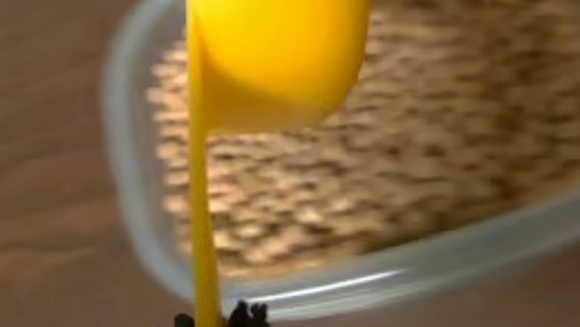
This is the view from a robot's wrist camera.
3D dist the surface at (323, 41) to the surface at (448, 314):
6.5 inches
camera depth of the surface at (448, 314):
10.4 inches
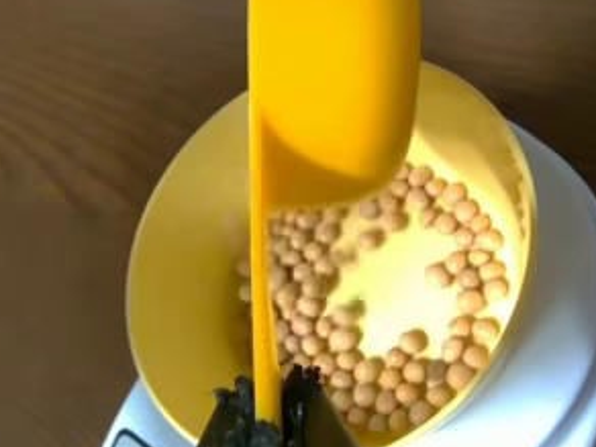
3D dist the surface at (47, 403) to the surface at (152, 168):
5.0 inches
camera depth of the surface at (47, 403):
12.0 inches
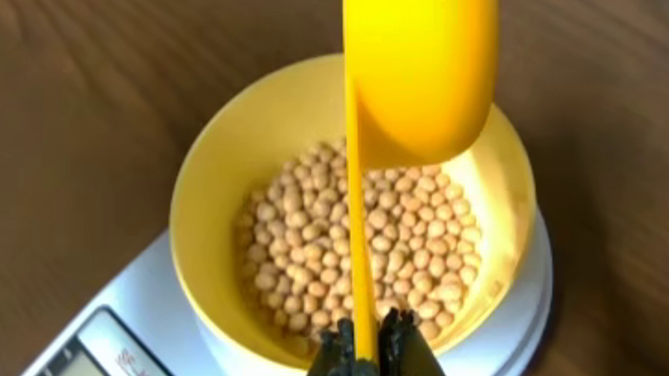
3D dist the surface at (208, 223) to the surface at (223, 63):
6.1 inches
camera depth of the surface at (530, 100):
12.1 inches
